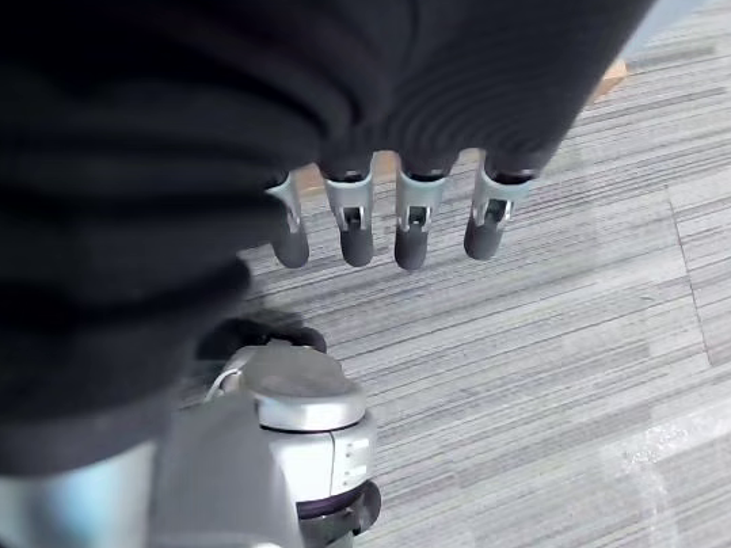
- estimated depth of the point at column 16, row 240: 7 cm.
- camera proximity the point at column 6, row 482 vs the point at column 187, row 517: The point at column 6, row 482.
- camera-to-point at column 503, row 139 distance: 10 cm.
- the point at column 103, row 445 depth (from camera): 8 cm.
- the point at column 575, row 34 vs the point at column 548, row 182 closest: The point at column 575, row 34.
